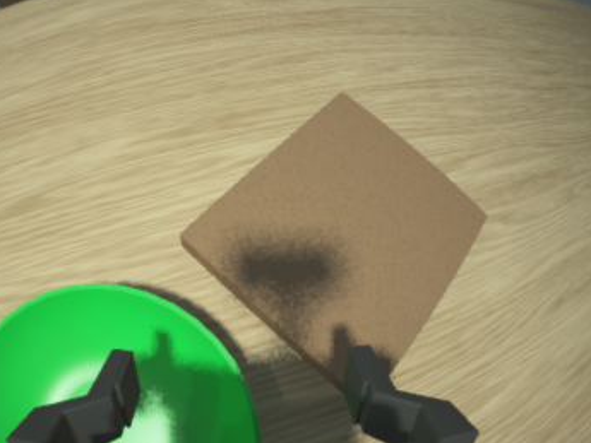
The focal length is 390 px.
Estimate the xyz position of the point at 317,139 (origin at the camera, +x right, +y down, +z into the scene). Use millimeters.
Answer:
(17, -60, 280)

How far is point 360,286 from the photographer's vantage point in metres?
0.241

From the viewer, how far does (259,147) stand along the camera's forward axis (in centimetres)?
29.4

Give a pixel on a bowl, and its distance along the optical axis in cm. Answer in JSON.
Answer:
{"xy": [65, 363], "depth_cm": 19.5}

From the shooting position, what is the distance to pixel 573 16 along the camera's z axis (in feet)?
2.034

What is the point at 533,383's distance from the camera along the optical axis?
0.264m

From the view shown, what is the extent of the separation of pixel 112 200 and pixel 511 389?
1.114 ft

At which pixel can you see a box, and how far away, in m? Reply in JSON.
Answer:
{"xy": [340, 238], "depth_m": 0.251}

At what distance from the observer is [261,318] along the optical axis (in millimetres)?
237

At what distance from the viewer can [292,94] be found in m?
0.324

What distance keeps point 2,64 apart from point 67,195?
0.190 m

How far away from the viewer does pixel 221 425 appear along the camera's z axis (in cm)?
19.4

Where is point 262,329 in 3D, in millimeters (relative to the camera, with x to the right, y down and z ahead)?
(-20, 69, 240)

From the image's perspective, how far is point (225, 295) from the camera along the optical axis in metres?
0.243
